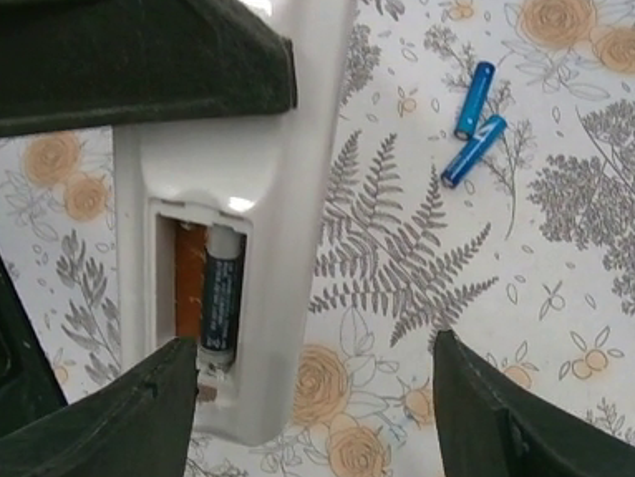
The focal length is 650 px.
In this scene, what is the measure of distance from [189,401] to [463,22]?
0.983 feet

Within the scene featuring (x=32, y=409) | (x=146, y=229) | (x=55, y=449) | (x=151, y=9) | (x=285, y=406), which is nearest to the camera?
(x=55, y=449)

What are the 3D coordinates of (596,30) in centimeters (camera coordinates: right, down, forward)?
(14.8, -11.1, 35.0)

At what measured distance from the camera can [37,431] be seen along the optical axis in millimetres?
90

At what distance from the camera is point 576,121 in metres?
0.335

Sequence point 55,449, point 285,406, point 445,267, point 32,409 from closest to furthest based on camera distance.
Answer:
point 55,449 < point 285,406 < point 445,267 < point 32,409

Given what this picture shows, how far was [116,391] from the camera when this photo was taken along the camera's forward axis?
0.107 meters

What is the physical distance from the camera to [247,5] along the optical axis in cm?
12.0

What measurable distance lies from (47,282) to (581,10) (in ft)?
1.088

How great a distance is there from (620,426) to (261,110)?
24.0 cm

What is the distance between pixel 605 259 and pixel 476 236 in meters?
0.061

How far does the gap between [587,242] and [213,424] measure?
0.215 meters

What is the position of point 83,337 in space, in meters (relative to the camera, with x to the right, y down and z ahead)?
(-0.127, 0.054, 0.353)

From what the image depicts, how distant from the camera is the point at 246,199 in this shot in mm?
140

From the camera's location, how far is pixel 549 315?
304mm

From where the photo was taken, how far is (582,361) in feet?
0.964

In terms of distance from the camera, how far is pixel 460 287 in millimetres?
318

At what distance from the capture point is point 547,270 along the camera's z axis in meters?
0.311

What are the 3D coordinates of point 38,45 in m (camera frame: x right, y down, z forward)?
(-0.051, -0.035, 0.121)

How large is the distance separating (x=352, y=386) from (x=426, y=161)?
123 mm

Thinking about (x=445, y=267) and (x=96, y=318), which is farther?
(x=96, y=318)

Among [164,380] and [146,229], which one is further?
[146,229]

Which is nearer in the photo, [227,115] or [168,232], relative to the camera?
[227,115]
